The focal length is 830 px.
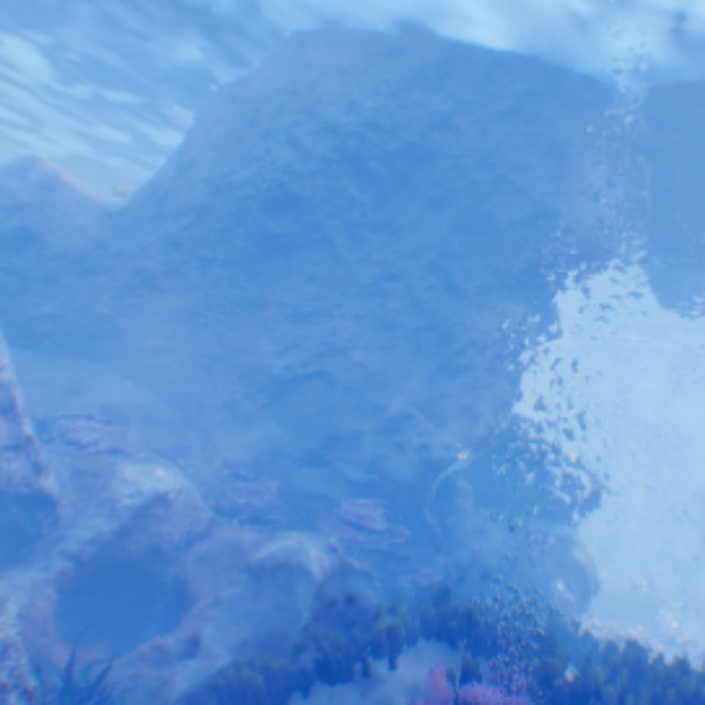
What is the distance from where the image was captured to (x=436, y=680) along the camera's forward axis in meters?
9.83

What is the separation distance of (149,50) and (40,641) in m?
15.4

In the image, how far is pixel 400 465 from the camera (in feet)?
53.1

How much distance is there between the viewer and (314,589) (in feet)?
38.3

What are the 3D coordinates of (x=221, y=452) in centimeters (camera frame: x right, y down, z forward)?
(-225, 179, 1600)

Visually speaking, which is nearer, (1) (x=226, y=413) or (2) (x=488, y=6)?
(2) (x=488, y=6)

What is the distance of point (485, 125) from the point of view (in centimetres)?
1715

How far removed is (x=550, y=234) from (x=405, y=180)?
328cm

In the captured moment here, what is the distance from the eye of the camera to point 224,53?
67.6ft

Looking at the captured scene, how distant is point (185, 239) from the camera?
55.2 feet

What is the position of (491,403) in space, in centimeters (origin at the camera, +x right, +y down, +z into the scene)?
(296, 101, 1699)

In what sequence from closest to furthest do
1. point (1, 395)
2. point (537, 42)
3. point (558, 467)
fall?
point (1, 395) → point (537, 42) → point (558, 467)

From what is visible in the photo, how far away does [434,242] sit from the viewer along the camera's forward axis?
17.7 meters

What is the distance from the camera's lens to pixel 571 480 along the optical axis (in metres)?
18.5

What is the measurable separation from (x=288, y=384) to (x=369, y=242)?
3.39 metres

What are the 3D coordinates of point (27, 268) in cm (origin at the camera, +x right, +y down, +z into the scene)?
(-590, -164, 1669)

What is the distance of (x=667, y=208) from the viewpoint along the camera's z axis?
17952 millimetres

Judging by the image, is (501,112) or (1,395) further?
(501,112)

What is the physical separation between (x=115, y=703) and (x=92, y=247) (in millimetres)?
9578

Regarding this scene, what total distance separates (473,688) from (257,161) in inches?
432

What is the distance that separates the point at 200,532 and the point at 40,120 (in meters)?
21.2

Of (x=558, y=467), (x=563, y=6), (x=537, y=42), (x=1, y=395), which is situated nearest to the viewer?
(x=1, y=395)

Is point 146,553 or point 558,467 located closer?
point 146,553
